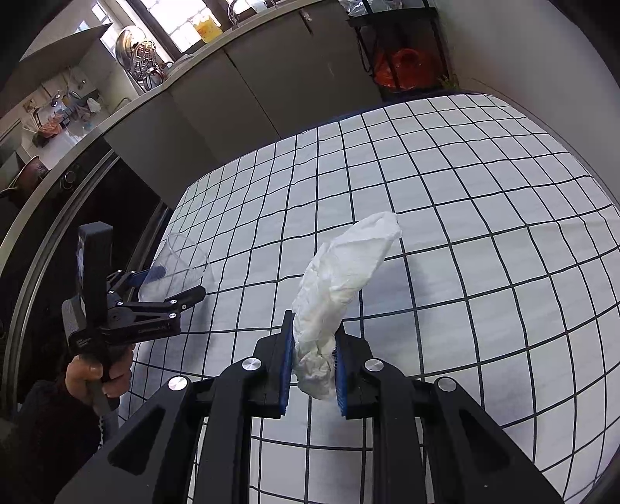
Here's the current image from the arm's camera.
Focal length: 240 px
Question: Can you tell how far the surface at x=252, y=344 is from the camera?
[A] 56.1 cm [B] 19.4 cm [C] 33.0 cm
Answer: B

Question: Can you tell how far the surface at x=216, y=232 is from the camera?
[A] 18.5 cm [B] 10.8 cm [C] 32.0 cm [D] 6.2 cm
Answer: C

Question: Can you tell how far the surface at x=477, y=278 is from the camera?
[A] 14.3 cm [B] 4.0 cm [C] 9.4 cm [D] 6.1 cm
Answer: A

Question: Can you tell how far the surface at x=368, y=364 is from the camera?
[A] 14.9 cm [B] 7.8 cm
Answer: B

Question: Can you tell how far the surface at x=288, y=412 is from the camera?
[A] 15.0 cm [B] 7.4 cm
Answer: A

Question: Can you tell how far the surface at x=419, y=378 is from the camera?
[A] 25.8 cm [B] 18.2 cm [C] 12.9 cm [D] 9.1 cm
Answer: C

